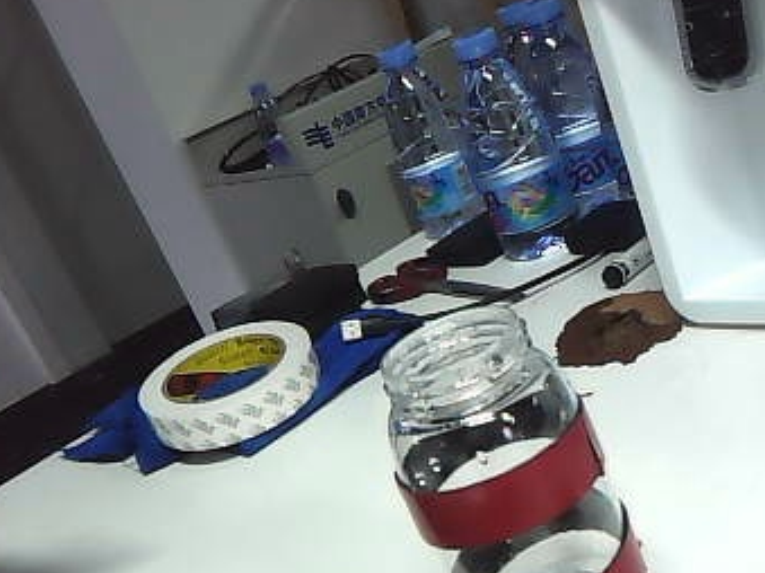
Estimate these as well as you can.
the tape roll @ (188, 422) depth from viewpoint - 24.9 inches
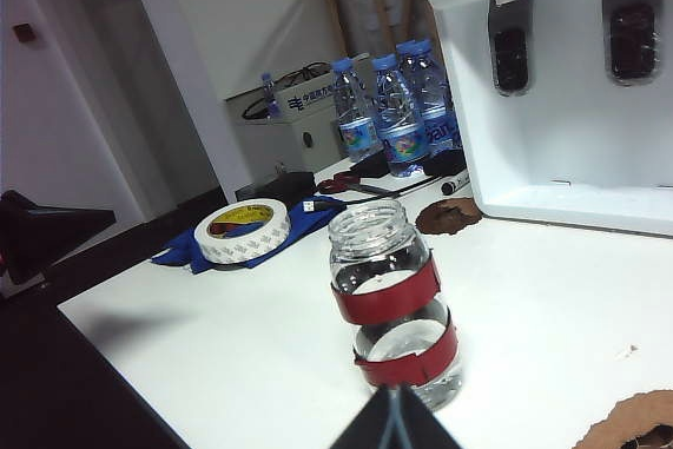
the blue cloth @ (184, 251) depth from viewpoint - 29.2 inches
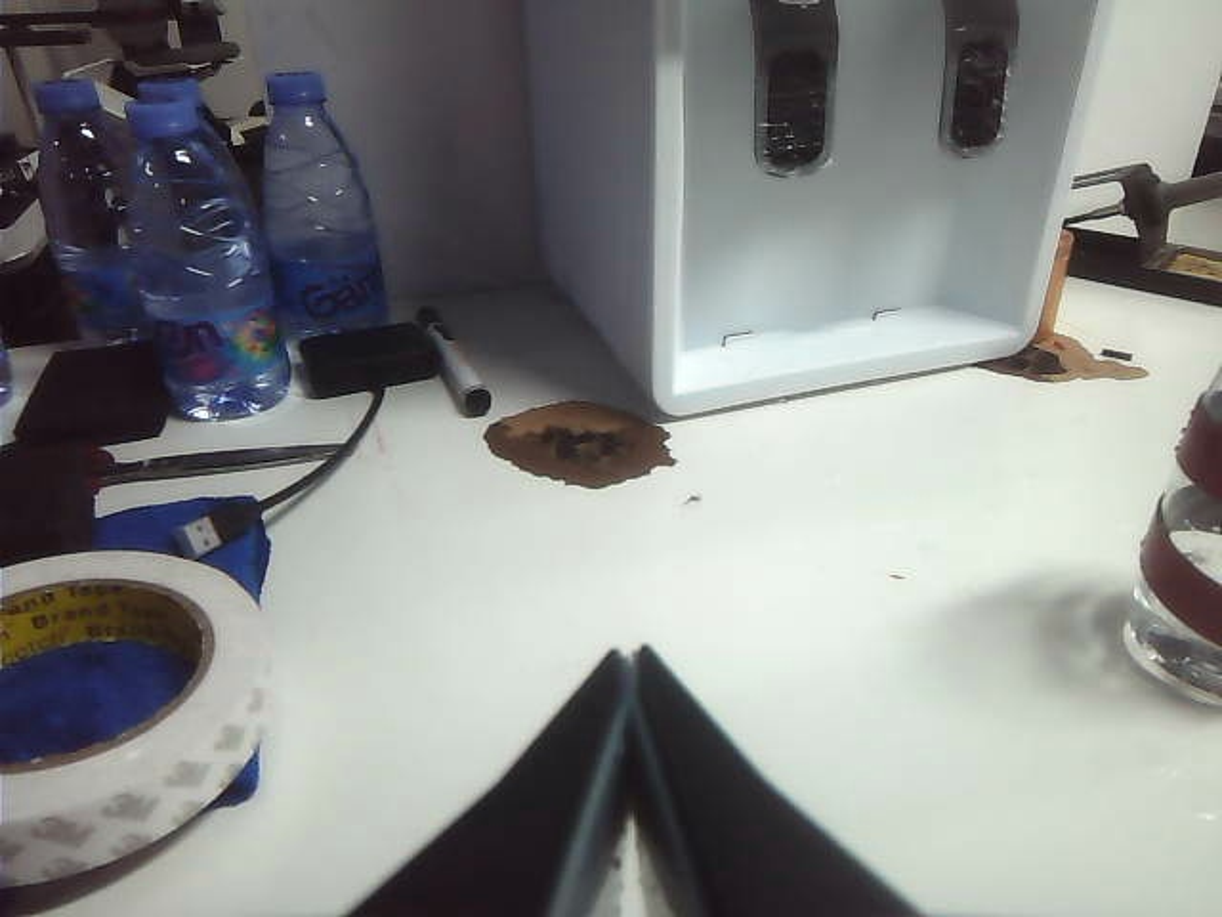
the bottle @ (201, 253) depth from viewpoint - 17.7 inches
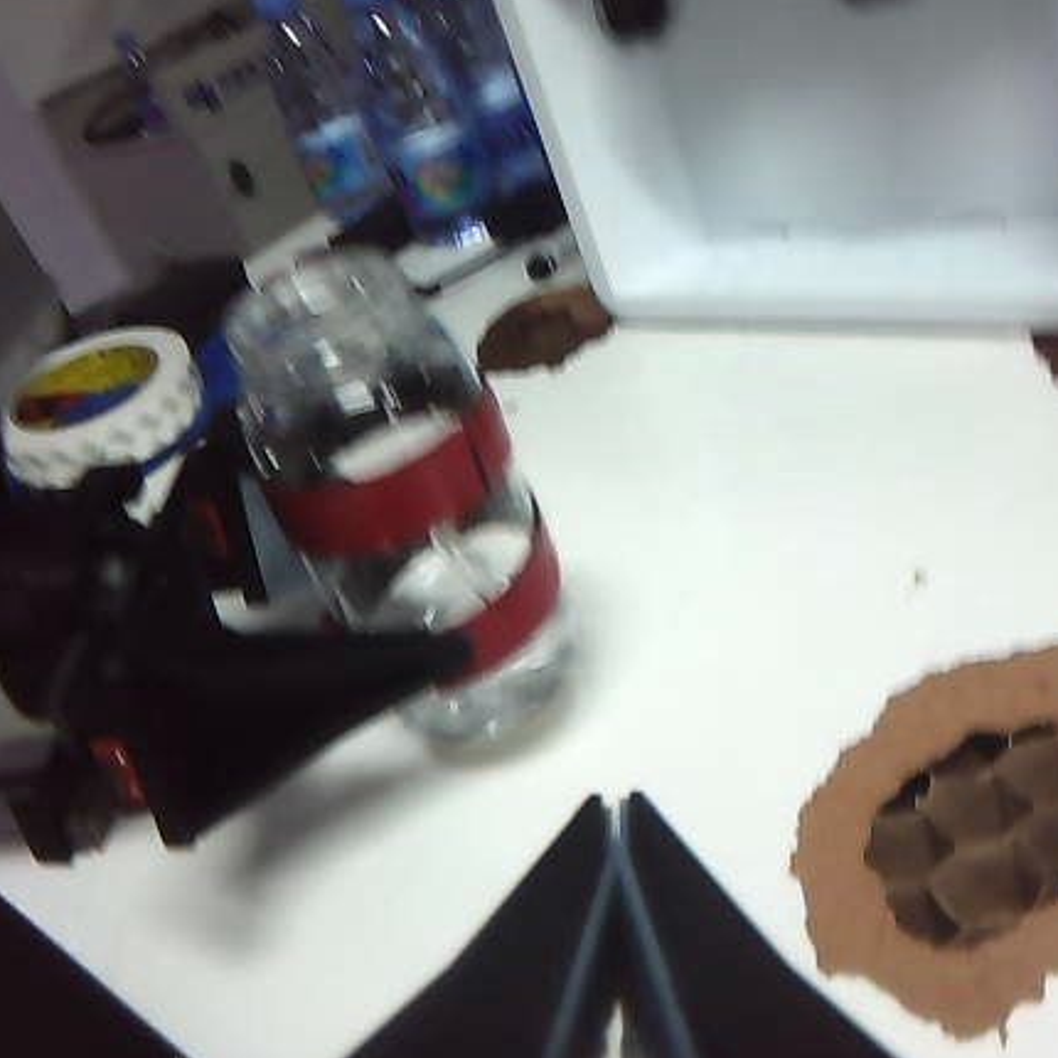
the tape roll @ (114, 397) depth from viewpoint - 23.7 inches
